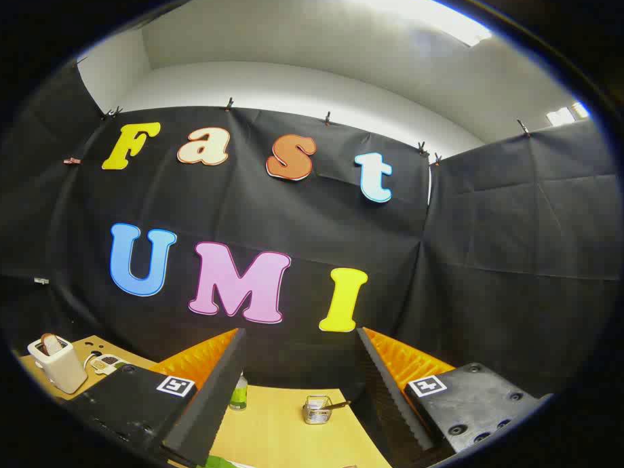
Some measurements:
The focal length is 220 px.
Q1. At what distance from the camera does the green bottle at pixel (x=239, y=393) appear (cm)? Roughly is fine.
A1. Around 44 centimeters

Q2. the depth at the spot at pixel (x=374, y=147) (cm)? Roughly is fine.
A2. Around 86 centimeters

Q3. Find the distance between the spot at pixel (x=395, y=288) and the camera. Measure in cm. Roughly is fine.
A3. Around 78 centimeters

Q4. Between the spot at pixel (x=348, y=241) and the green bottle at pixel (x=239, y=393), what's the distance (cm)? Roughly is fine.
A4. Around 66 centimeters

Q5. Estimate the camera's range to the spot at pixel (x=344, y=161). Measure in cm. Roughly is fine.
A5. Around 81 centimeters

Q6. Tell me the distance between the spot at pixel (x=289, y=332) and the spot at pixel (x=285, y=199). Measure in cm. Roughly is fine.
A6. Around 53 centimeters

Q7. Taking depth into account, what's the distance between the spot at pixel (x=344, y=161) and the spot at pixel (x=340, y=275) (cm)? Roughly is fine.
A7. Around 49 centimeters

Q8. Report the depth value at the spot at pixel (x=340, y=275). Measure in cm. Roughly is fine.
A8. Around 75 centimeters

